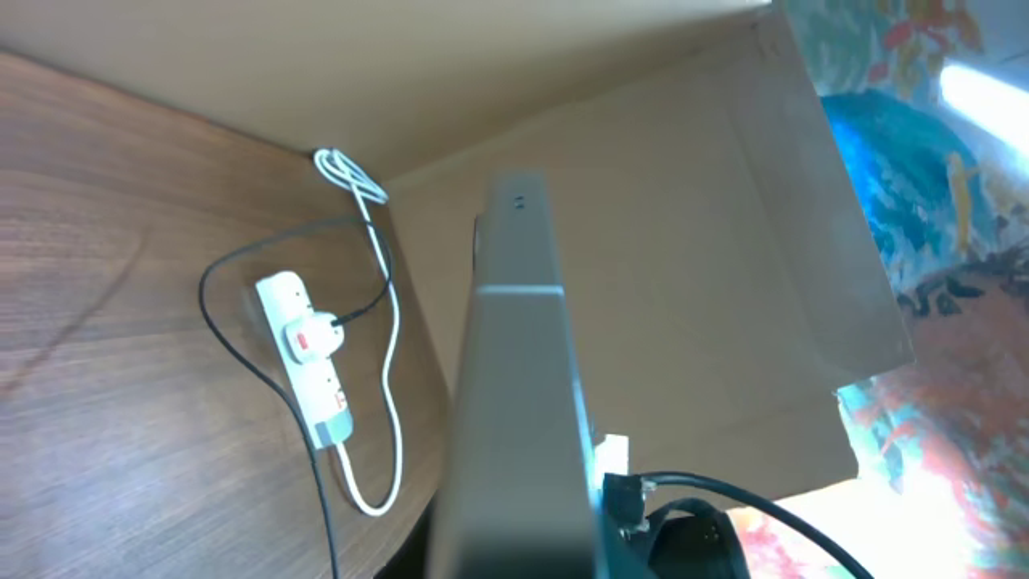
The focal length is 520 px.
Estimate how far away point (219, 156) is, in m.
0.585
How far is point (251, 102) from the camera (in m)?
0.584
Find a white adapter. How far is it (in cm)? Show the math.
Location: (309, 338)
Edge pixels: (286, 272), (344, 439)
Size in pixels = sqrt((344 - 286)^2 + (439 - 272)^2) = 177 px
Physical size ≈ 20.1 cm
Distance from the camera = focal length * physical size / size in pixels = 520 * 20.1 / 177 = 59.1 cm
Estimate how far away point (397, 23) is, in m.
0.533
